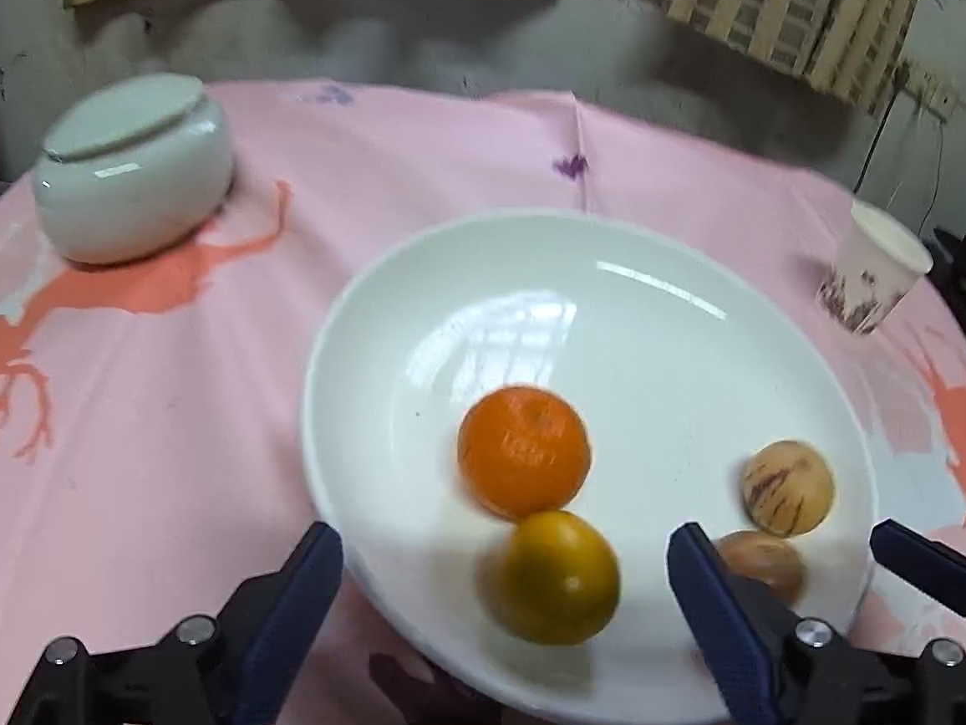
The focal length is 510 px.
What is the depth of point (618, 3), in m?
0.672
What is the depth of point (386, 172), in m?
0.311
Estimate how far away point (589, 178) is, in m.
0.349
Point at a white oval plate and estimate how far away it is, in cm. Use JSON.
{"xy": [681, 368], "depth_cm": 25.3}
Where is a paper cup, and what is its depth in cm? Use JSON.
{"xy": [881, 262], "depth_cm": 25.9}
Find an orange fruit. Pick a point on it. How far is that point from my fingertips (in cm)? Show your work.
Where the fingertips would meet: at (501, 525), depth ~ 13.1 cm
Orange fruit: at (524, 454), depth ~ 16.3 cm
Forward = object depth - fingertip depth = 16.3 - 13.1 = 3.2 cm
Right of the fingertips ~ 0.7 cm
Down from the fingertips ~ -1.5 cm
Total distance = sqrt(forward**2 + right**2 + down**2) = sqrt(3.2**2 + 0.7**2 + (-1.5)**2) = 3.6 cm
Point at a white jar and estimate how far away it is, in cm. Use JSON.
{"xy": [134, 167], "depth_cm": 20.0}
